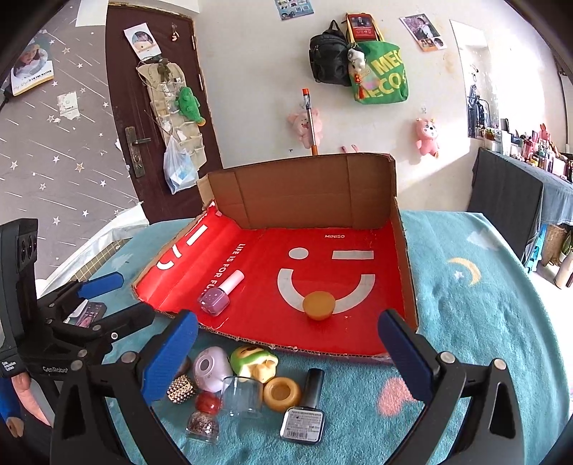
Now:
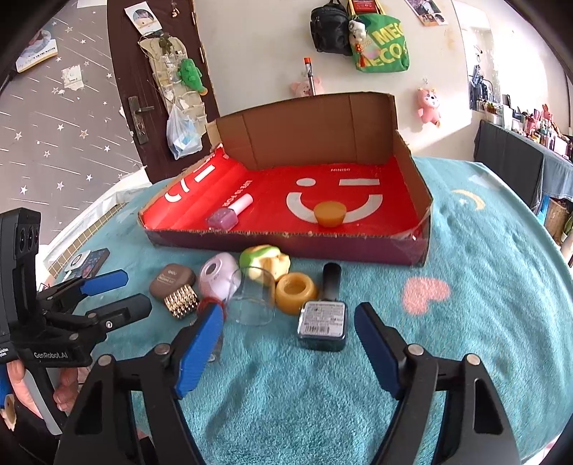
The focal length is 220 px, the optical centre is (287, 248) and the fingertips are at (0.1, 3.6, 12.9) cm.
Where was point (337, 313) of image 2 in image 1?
[315, 421]
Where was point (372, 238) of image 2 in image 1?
[353, 356]
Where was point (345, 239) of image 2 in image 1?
[328, 355]
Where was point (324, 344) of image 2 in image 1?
[303, 444]
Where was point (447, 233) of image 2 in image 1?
[436, 322]
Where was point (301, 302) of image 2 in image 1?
[285, 406]
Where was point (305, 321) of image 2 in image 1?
[287, 426]
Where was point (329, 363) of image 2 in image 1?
[307, 454]
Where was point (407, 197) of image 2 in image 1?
[399, 288]
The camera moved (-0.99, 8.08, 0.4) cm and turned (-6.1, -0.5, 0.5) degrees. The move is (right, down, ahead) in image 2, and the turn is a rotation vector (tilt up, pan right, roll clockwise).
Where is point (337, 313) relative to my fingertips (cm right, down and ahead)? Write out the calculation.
Match in image 1: (315, 421)
Lens distortion: too large to triangulate
Estimated depth: about 14.8 cm
Right of the camera: about 3.6 cm
Down from the camera: about 4.6 cm
Offset = (right, down, depth) - fingertips = (3.6, 4.6, 14.8) - (0.1, 3.6, 12.9) = (3.5, 1.0, 1.9) cm
Between the fingers? no
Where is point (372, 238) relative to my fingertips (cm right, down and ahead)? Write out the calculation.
Match in image 1: (353, 356)
Lens distortion: too large to triangulate
Estimated depth: about 16.5 cm
Right of the camera: about 6.8 cm
Down from the camera: about -0.8 cm
Offset = (right, down, depth) - fingertips = (6.8, -0.8, 16.5) - (0.1, 3.6, 12.9) = (6.7, -4.4, 3.6) cm
Between the fingers? no
